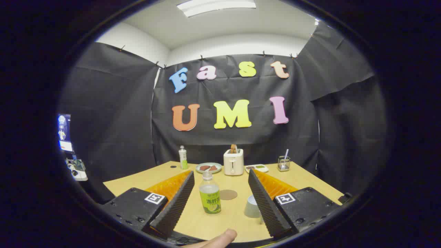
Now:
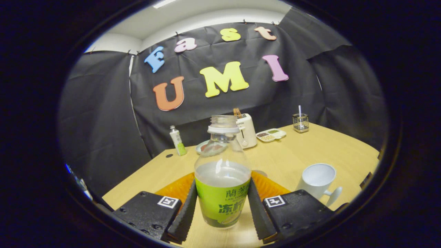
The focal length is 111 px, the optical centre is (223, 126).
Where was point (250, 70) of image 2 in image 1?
[256, 110]
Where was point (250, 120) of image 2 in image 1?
[241, 156]
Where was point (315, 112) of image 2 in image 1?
[306, 154]
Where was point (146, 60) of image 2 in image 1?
[171, 77]
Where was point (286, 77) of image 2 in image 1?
[286, 120]
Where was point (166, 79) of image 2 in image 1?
[185, 103]
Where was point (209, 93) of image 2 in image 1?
[217, 125]
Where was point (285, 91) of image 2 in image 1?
[283, 133]
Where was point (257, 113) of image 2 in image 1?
[253, 149]
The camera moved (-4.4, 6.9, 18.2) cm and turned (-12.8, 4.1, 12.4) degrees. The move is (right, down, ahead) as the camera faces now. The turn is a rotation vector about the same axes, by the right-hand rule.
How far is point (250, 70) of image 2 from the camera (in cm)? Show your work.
Same point in image 1: (256, 110)
Lens distortion: too large to triangulate
Depth ≈ 74.2 cm
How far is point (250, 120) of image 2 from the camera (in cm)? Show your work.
Same point in image 1: (241, 156)
Lens distortion: too large to triangulate
Depth ≈ 51.4 cm
